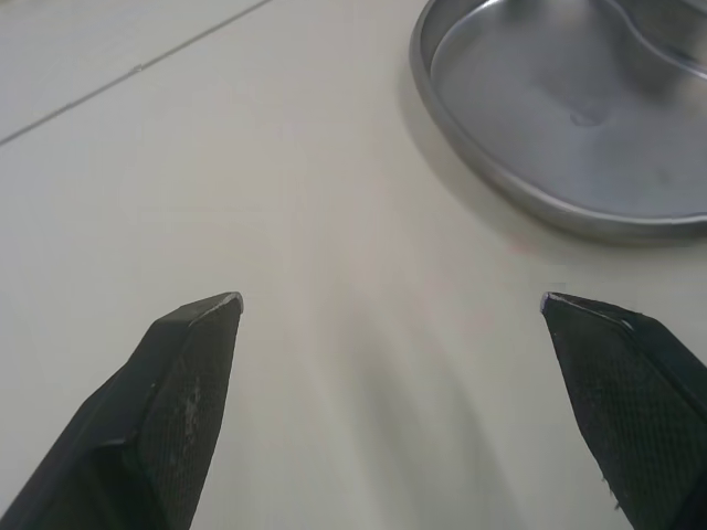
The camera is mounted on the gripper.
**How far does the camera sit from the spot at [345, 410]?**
Roughly 0.155 m

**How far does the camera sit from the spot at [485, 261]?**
Roughly 0.167 m

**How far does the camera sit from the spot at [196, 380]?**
Roughly 0.072 m

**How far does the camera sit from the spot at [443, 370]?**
Roughly 0.153 m

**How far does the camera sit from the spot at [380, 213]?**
Roughly 0.191 m

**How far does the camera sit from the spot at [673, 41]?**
Roughly 0.191 m

